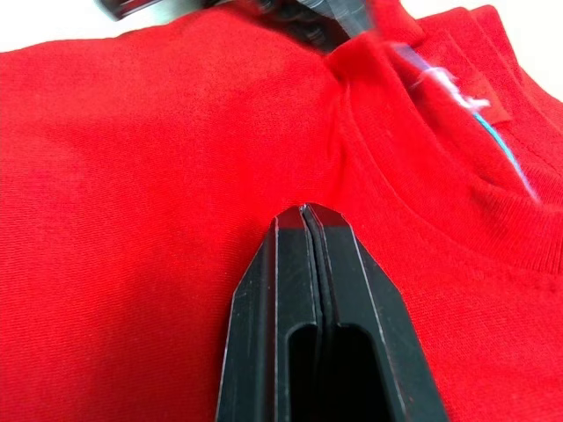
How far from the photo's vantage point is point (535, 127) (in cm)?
12.4

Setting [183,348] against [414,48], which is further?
[414,48]

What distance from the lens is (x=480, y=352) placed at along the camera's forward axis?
81 mm

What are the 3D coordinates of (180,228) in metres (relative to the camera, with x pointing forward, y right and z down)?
(0.092, -0.027, 0.005)

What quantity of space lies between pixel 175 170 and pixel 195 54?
0.155ft

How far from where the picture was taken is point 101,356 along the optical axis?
0.07m

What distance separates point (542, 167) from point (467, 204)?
0.03 metres

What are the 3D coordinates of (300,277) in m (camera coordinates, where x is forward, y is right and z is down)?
(0.063, 0.004, 0.012)

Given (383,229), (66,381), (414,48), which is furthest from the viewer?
(414,48)

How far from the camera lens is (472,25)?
0.467 feet

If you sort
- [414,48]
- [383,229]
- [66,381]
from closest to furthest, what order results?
[66,381] → [383,229] → [414,48]

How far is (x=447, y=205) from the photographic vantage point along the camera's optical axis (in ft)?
0.34

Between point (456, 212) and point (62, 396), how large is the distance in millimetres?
110

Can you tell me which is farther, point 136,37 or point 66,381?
point 136,37

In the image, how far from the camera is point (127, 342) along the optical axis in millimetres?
76

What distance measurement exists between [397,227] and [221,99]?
6.9 centimetres

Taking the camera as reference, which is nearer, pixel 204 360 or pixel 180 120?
pixel 204 360

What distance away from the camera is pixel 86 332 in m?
0.08

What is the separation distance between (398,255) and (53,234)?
91 millimetres

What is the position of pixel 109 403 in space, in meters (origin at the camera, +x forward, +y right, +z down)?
(0.070, -0.035, 0.040)

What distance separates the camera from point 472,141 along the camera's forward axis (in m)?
0.11

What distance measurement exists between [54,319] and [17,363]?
0.01 meters

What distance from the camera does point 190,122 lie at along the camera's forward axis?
0.350 ft
